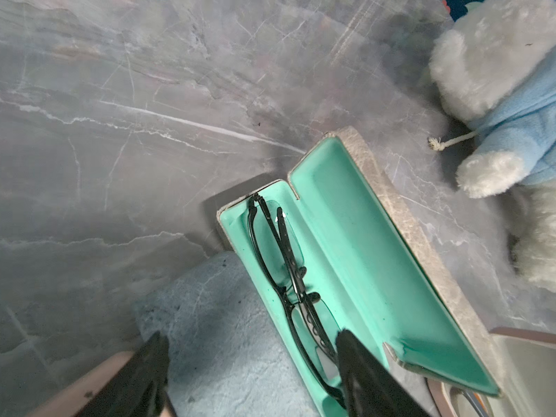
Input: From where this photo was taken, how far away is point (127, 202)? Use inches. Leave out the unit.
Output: 6.2
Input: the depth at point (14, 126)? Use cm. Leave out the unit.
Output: 14.3
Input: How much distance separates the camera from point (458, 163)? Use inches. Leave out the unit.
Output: 12.4
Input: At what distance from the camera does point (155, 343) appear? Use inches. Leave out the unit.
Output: 3.2
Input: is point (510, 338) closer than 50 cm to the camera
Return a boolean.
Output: True
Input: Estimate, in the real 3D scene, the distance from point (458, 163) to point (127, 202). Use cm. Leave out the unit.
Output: 37.3
